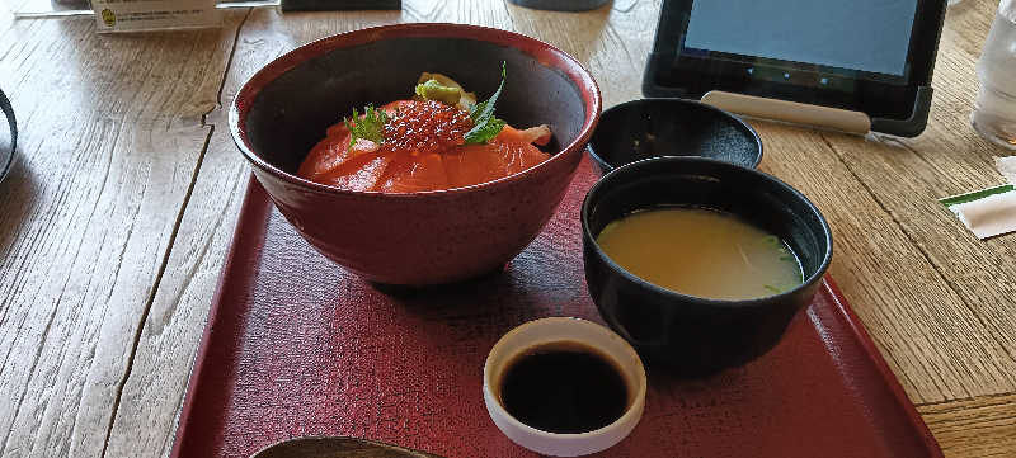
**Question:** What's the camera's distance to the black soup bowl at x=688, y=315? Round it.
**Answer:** I'd say 38 centimeters.

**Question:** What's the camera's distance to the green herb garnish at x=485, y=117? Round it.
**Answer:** I'd say 46 centimeters.

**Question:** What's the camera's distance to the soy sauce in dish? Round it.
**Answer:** I'd say 41 centimeters.

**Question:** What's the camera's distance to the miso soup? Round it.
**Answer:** I'd say 45 centimeters.

